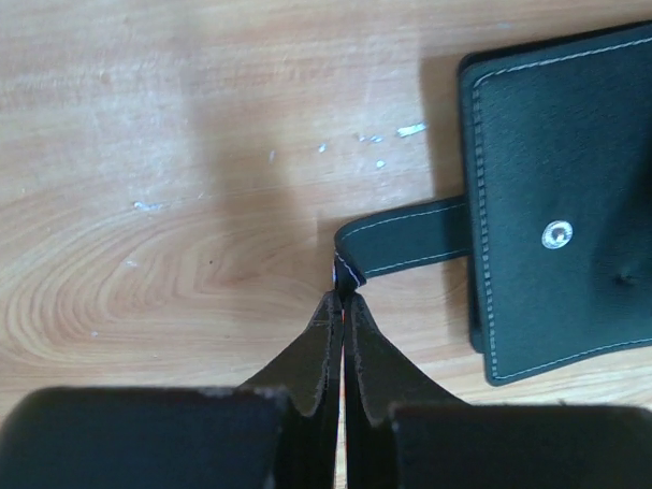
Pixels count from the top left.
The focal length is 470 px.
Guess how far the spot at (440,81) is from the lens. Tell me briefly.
13.1 cm from the camera.

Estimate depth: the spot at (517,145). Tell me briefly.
Somewhere near 12.9 cm.

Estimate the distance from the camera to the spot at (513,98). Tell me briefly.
Somewhere near 12.4 cm.

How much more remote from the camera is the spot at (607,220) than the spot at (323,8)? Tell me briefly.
2.2 cm farther.

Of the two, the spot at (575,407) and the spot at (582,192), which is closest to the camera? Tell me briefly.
The nearer one is the spot at (575,407).

